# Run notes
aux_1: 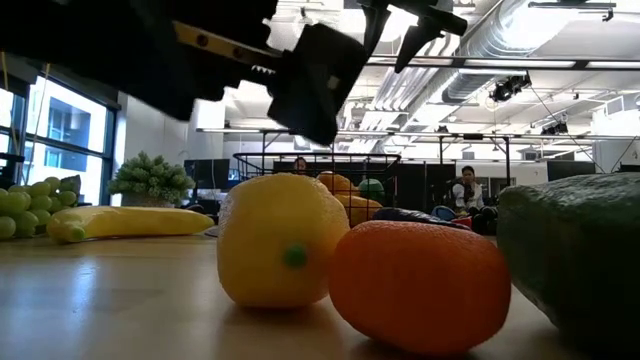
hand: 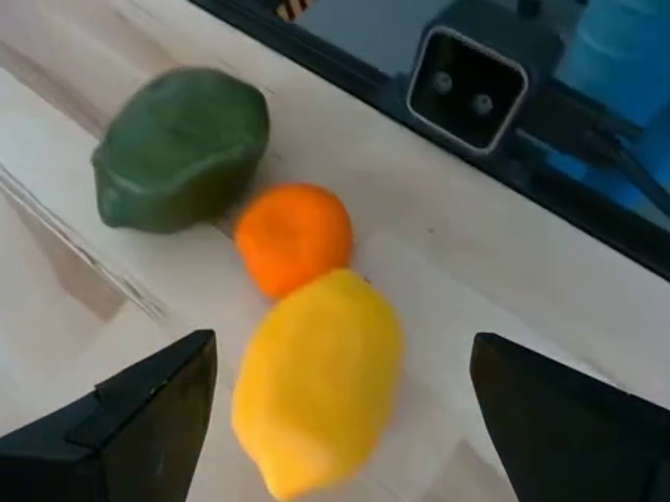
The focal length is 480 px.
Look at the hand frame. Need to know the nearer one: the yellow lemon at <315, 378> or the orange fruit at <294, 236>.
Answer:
the yellow lemon
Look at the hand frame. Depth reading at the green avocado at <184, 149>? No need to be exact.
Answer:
approx. 0.16 m
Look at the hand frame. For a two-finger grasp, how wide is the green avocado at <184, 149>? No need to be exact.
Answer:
approx. 0.05 m
